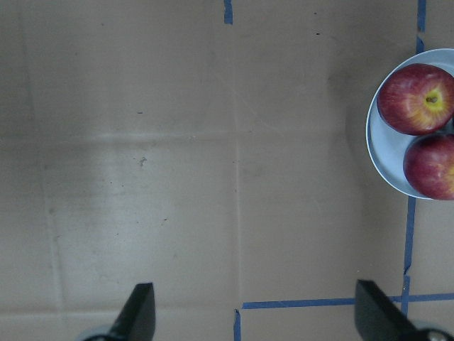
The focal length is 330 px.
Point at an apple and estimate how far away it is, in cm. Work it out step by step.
Position in the image: (415, 99)
Endpoints: (415, 64), (415, 134)
Size in pixels = 134 - 64 = 70 px
True size ≈ 7.6 cm
Distance from the camera = focal length · true size / size in pixels = 330 · 7.6 / 70 = 35.8 cm
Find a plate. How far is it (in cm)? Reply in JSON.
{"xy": [388, 145], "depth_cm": 41.8}
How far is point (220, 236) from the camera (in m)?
0.444
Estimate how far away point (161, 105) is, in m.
0.413
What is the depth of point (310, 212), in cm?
44.0
